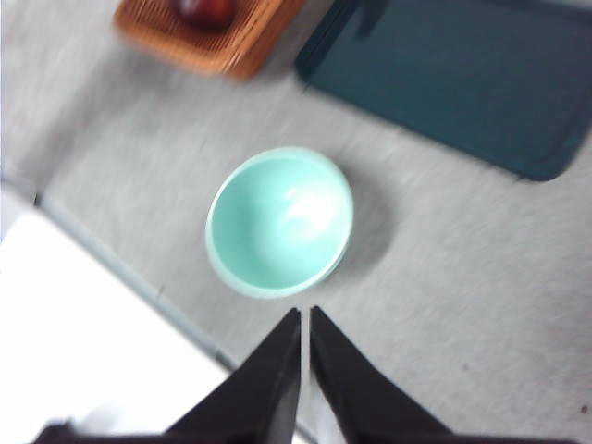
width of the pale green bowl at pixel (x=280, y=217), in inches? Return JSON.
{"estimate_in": 5}
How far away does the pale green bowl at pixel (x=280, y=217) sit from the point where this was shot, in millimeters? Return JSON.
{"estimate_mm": 384}
